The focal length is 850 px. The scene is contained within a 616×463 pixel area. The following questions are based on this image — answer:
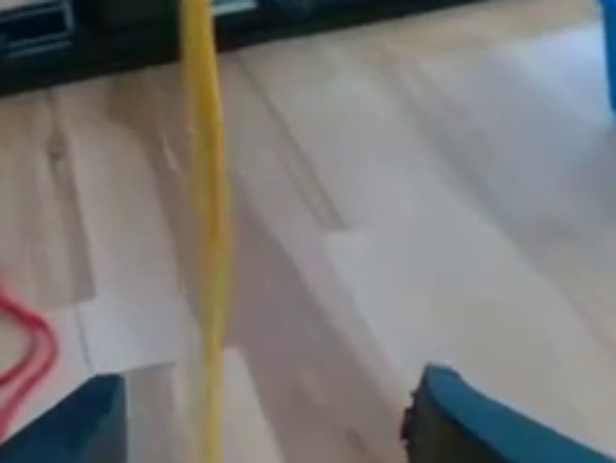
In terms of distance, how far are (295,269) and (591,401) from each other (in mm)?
109

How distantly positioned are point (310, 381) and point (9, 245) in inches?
5.63

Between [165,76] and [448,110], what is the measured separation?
0.148 m

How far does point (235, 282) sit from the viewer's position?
30.8cm

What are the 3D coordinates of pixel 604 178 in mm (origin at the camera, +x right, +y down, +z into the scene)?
(115, -21, 351)

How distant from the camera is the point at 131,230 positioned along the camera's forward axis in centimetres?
33.5

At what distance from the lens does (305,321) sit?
290 mm

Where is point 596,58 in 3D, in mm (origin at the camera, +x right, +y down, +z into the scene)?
(138, -83, 433)

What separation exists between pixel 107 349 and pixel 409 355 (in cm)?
10.0

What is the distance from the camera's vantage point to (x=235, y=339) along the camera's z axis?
28.4 centimetres

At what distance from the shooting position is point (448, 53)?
44.6 centimetres

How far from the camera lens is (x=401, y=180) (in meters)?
0.356

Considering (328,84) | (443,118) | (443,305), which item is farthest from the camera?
(328,84)

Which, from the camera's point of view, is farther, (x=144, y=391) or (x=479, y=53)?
(x=479, y=53)

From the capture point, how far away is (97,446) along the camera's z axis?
3.06 inches

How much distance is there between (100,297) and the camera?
0.995 feet

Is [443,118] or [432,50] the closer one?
[443,118]

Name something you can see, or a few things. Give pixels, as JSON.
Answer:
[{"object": "yellowish rubber band", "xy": [214, 188]}]
